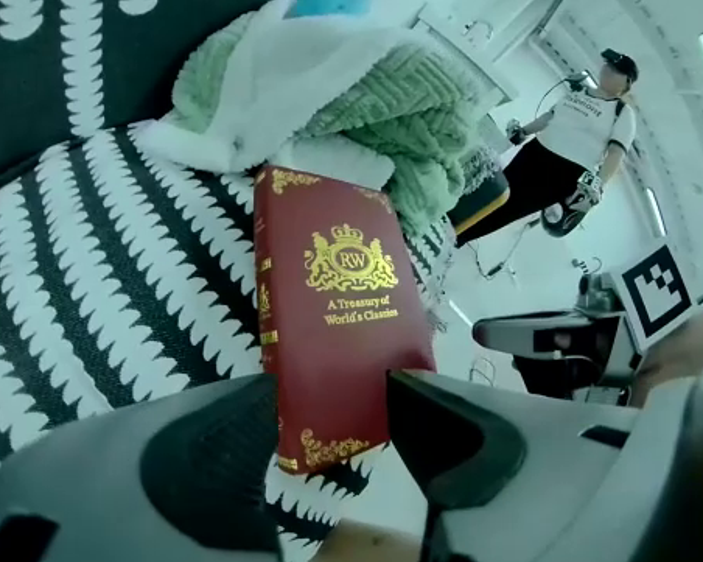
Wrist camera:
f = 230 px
Give the depth of the book at pixel x=335, y=315 relative to the camera. In mm, please. Just the number.
=> 202
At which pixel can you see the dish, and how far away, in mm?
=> Dish not visible.
